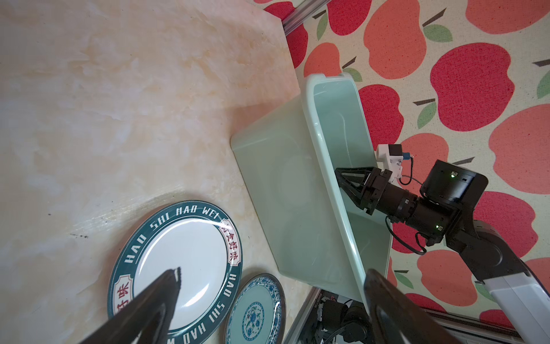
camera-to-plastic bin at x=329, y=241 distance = 0.294 metres.
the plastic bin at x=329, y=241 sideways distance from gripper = Right: 0.089 metres.
